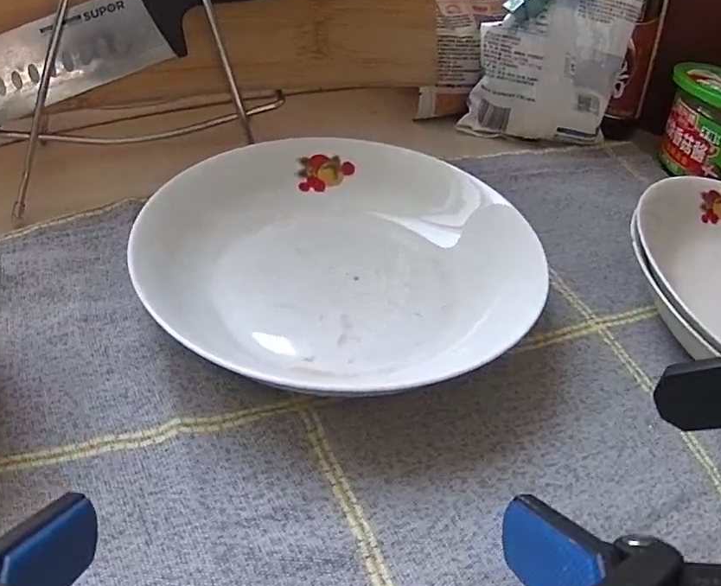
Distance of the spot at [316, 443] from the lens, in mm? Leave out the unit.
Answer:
228
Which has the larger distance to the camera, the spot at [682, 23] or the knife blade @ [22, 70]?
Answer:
spot at [682, 23]
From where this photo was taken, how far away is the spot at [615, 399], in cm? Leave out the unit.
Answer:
25.9
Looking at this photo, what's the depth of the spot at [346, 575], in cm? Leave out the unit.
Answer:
18.9
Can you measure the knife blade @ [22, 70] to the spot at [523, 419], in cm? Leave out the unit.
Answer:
29.9
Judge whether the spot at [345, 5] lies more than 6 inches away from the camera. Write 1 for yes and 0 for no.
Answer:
1
